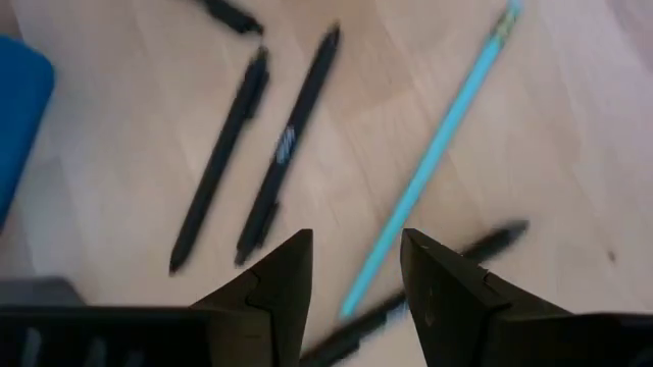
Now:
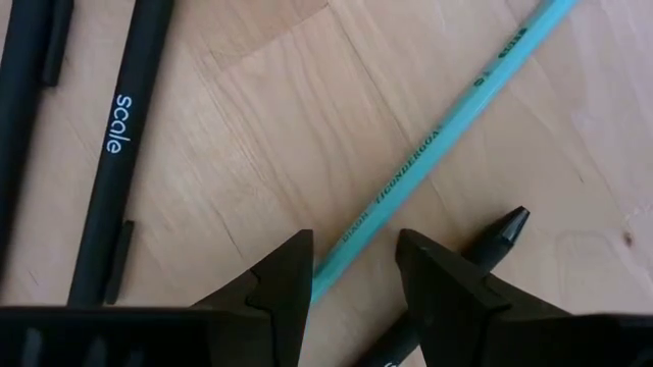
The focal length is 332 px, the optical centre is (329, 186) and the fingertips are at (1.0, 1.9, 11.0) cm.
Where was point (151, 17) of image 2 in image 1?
[312, 92]
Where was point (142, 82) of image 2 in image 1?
[300, 126]
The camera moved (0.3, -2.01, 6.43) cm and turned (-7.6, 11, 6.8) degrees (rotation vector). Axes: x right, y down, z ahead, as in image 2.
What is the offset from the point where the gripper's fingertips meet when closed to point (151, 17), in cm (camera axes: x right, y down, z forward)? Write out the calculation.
Match in image 1: (312, 92)
Lens distortion: small
Corrected for the turn = (312, 92) rotated by (7.6, -11, -6.8) degrees = (229, 45)
Shift in x = 229 − 151 = 78 px
Pixels from centre = 229 − 329 = -100 px
Depth = (focal length × move right − pixels from centre × move ahead) / shift = (332 × 0.3 − (-100) × 6.43) / 78 = (99.6 − (-643)) / 78 = 742.6 / 78 = 9.5 cm
Right of the camera = (x − centre x) × depth / focal length = (151 − 329) × 9.5 / 332 = -5.1 cm
Down from the camera = (y − centre y) × depth / focal length = (17 − 186) × 9.5 / 332 = -4.8 cm
Offset = (right, down, depth) − fingertips = (-5.1, -4.8, 9.5) − (1.0, 1.9, 11.0) = (-6.1, -6.7, -1.5) cm
Is that point where the fingertips would close? no
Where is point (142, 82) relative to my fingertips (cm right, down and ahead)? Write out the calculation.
Match in image 1: (300, 126)
Lens distortion: small
Corrected for the turn = (300, 126) rotated by (7.6, -11, -6.8) degrees = (221, 84)
Shift in x = 221 − 142 = 79 px
Pixels from centre = 221 − 329 = -108 px
Depth = (focal length × move right − pixels from centre × move ahead) / shift = (332 × 0.3 − (-108) × 6.43) / 79 = (99.6 − (-694.44)) / 79 = 794.04 / 79 = 10.1 cm
Right of the camera = (x − centre x) × depth / focal length = (142 − 329) × 10.1 / 332 = -5.7 cm
Down from the camera = (y − centre y) × depth / focal length = (82 − 186) × 10.1 / 332 = -3.2 cm
Offset = (right, down, depth) − fingertips = (-5.7, -3.2, 10.1) − (1.0, 1.9, 11.0) = (-6.7, -5.1, -0.9) cm
Is that point where the fingertips would close? no
